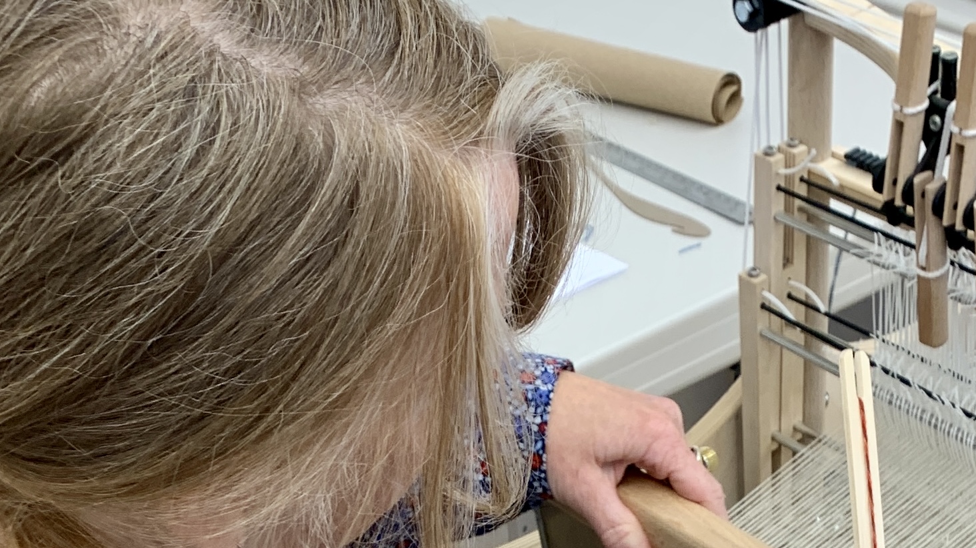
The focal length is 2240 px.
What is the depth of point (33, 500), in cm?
91.8
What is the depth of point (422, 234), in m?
0.908
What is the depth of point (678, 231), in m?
1.765
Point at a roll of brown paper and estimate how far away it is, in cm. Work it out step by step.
Pixel: (622, 71)
Opposite edges: (485, 31), (743, 104)
Size in pixels = √((743 − 485)² + (104 − 31)²) = 268 px
Actual size ≈ 23.0 cm
Depth = focal length × actual size / size in pixels = 2240 × 23.0 / 268 = 192.2 cm
